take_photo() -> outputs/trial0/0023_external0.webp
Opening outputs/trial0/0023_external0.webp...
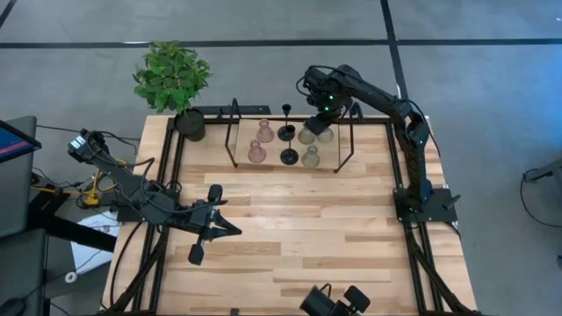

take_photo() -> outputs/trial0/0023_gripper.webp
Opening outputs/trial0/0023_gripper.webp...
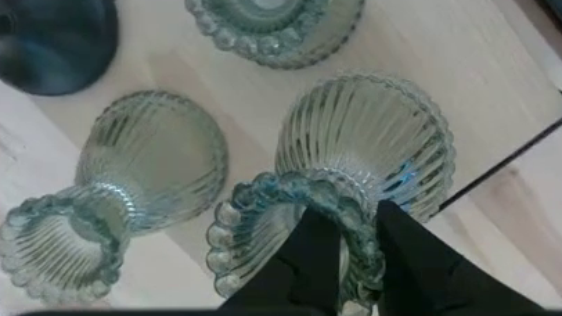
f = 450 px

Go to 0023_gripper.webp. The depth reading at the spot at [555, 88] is 198 mm.
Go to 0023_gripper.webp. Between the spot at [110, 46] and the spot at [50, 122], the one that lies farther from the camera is the spot at [50, 122].
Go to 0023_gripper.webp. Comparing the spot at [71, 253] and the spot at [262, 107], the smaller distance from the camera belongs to the spot at [71, 253].
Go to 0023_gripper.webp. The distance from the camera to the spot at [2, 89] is 280 mm.
